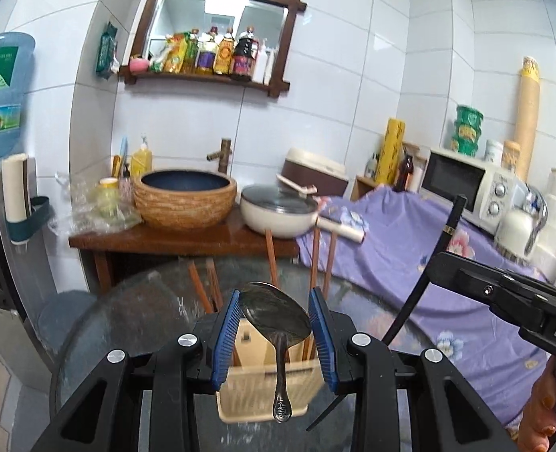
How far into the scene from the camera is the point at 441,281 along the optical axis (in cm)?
11.2

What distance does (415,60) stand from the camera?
1021mm

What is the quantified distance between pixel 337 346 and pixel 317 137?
48.12 inches

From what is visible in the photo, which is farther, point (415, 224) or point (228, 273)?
point (415, 224)

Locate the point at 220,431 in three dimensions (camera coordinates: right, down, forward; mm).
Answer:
(-80, 284, 244)

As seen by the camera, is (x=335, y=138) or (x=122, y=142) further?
(x=335, y=138)

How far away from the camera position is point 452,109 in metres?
0.897

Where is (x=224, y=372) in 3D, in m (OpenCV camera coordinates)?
(-0.020, 0.054, 0.078)

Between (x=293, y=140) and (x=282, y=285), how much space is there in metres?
0.786

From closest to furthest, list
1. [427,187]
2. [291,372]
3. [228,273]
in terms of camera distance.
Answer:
[291,372] < [228,273] < [427,187]

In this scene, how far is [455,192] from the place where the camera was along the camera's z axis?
32.24 inches

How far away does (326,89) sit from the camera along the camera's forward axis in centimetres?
108.6

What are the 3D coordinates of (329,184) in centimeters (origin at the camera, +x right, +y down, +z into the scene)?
(22.0, -17.9, 102.7)

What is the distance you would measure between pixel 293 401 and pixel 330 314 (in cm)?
26.1

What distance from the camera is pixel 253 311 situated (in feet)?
0.378

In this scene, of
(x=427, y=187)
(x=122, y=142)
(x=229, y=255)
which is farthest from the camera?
(x=427, y=187)

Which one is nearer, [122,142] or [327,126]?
[122,142]

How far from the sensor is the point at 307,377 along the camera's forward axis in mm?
236

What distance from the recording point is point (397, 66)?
43.80 inches

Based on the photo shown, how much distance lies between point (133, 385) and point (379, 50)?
5.161 ft

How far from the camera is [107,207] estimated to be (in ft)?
2.196

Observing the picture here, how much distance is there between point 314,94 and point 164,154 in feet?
2.514

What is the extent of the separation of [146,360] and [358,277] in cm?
81.9
